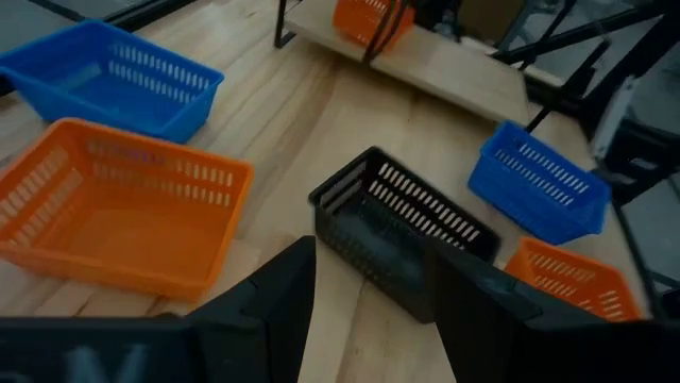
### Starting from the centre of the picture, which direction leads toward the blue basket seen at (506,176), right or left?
Right.

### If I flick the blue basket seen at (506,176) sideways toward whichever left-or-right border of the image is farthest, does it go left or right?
Left.

